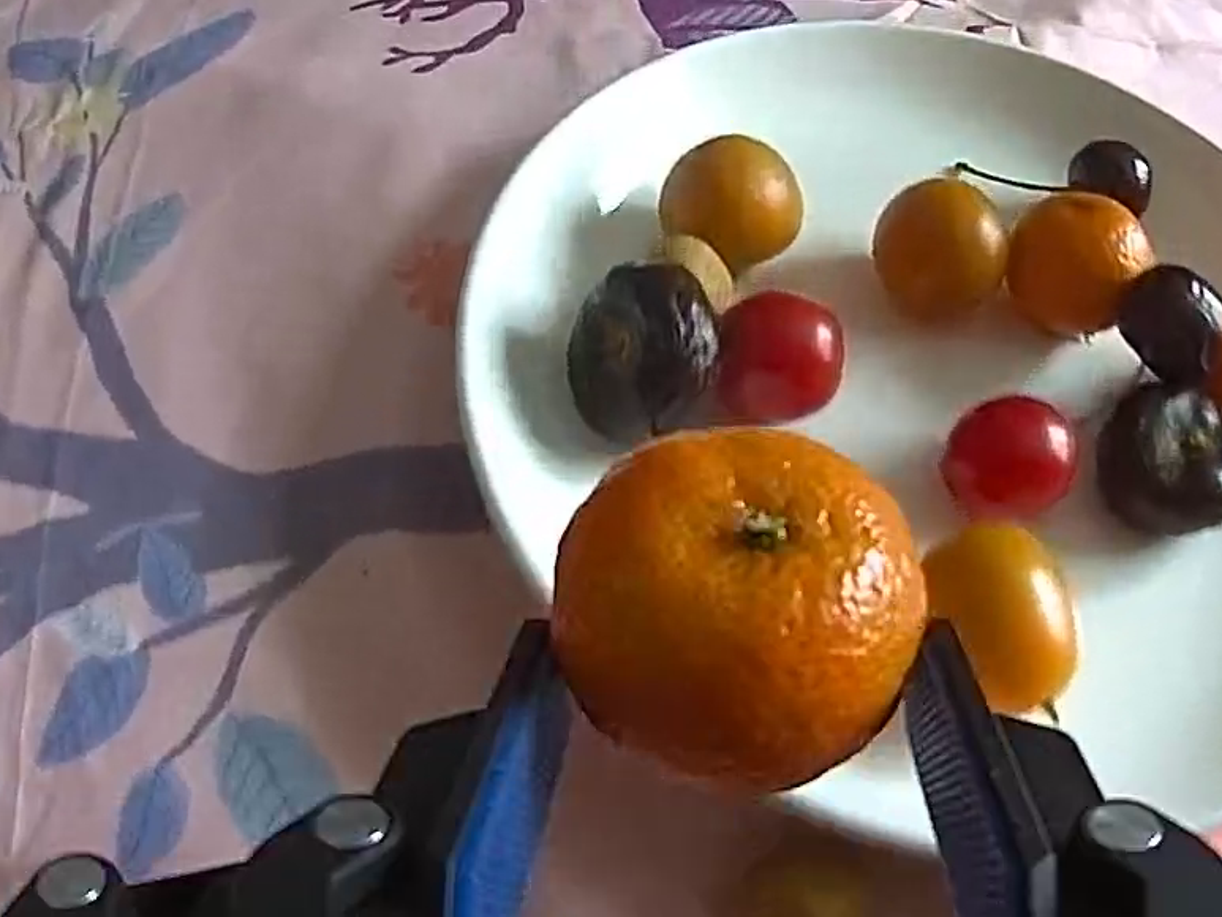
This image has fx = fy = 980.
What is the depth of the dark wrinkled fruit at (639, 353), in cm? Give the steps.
Actual size ~ 3.5 cm
Opposite edges: (566, 353), (718, 353)
Size in the image = 718 - 566 = 152 px
Distance = focal length * actual size / size in the image = 980 * 3.5 / 152 = 22.6 cm
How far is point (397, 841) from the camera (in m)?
0.08
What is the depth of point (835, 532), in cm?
10.7
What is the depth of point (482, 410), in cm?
19.7
